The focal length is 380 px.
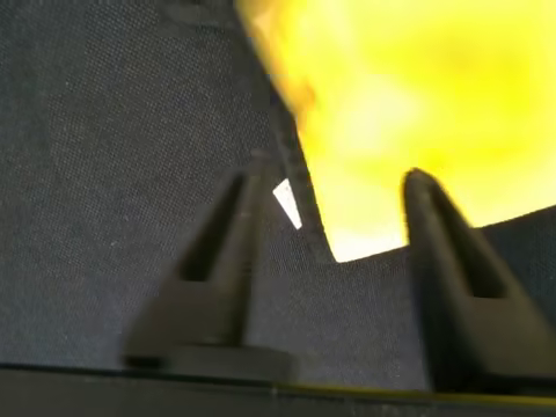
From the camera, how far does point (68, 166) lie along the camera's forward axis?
0.643ft

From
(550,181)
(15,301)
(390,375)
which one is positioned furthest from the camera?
(15,301)

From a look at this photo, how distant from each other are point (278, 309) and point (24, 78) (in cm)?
17.0

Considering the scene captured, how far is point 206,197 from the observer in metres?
0.19

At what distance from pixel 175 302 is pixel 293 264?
0.396 ft

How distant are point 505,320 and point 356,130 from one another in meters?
0.10

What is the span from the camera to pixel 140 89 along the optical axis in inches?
6.89

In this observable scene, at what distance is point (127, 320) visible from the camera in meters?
0.23

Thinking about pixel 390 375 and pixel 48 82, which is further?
pixel 390 375

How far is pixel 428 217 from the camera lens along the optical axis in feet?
0.34

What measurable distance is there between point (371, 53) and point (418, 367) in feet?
0.56

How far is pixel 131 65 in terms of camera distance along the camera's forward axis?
0.17 metres

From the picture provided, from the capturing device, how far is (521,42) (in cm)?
13.1

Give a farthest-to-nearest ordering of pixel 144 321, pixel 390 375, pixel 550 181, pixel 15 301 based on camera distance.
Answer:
pixel 15 301 → pixel 390 375 → pixel 550 181 → pixel 144 321

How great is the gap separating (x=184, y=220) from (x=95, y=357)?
12.1cm

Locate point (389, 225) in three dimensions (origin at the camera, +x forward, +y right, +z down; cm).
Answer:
(15.9, 4.9, 0.7)

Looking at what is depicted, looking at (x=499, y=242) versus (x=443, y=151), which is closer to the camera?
(x=443, y=151)

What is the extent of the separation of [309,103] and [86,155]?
117 millimetres

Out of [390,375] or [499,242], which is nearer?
[499,242]

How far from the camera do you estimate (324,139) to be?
0.15 meters

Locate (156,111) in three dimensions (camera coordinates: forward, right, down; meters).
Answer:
(0.178, -0.056, -0.045)

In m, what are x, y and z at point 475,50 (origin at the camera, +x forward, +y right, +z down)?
(0.136, 0.075, -0.060)

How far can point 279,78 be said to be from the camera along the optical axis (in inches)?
6.09
